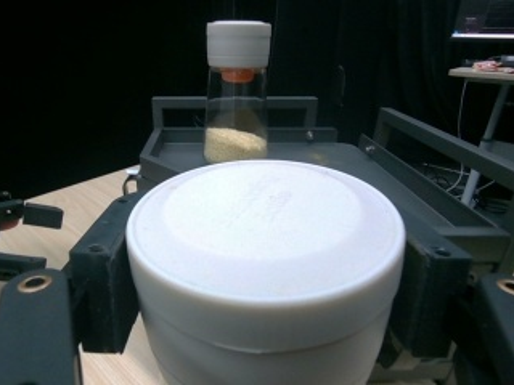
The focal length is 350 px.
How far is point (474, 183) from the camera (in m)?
1.830
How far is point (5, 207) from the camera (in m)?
0.345
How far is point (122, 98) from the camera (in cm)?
132.6
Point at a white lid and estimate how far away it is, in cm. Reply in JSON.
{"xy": [265, 233], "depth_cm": 7.0}
